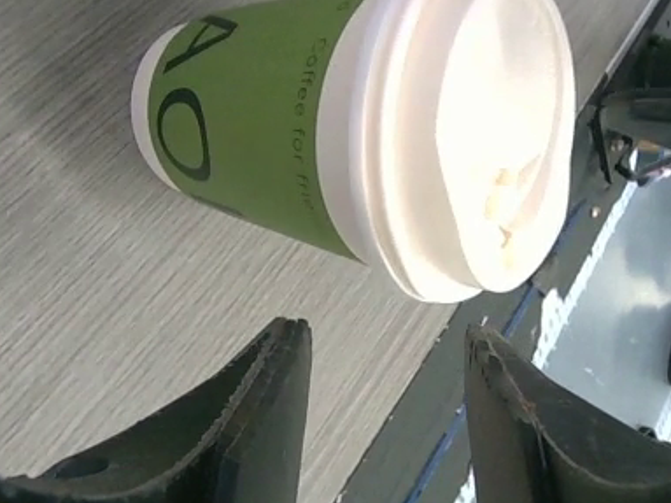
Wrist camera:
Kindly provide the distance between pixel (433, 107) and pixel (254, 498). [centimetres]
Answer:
8.2 cm
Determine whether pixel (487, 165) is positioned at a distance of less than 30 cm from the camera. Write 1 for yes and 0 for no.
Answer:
1
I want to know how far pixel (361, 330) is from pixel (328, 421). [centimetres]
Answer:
4.5 cm
